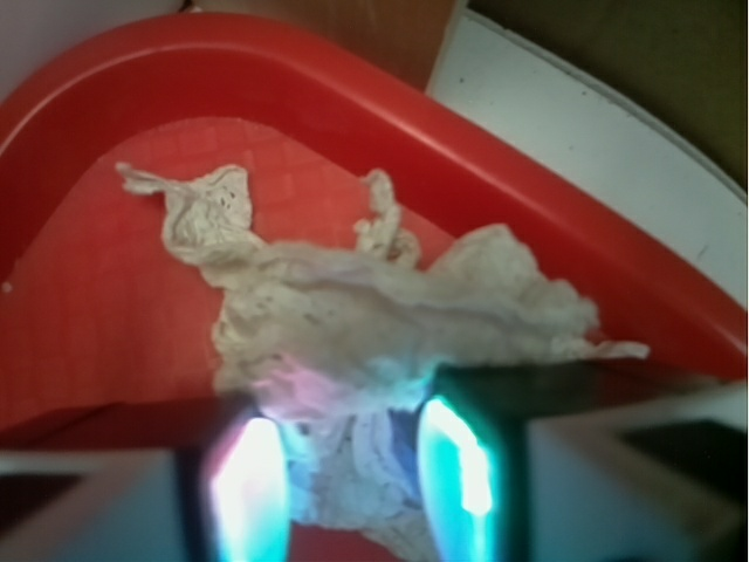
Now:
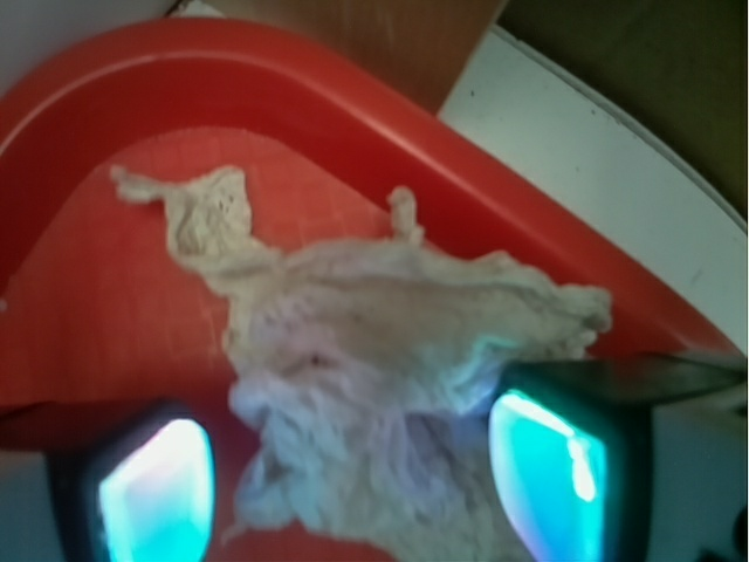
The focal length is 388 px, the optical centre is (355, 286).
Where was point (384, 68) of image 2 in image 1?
[370, 51]
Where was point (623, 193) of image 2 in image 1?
[620, 170]
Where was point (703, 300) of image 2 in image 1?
[713, 276]
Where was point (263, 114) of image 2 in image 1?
[257, 101]
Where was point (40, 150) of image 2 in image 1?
[45, 141]
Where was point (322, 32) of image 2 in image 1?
[310, 22]
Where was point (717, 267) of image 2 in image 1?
[725, 242]
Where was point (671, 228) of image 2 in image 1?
[672, 204]
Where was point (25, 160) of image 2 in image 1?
[31, 151]
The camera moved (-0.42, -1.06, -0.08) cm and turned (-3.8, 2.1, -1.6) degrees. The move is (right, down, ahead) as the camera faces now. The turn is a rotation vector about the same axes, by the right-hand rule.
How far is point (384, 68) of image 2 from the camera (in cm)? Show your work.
Same point in image 1: (370, 51)
Lens distortion: too large to triangulate
Depth ≈ 7.8 cm
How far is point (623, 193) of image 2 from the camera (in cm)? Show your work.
Same point in image 1: (620, 170)
Lens distortion: too large to triangulate
Depth ≈ 10.0 cm
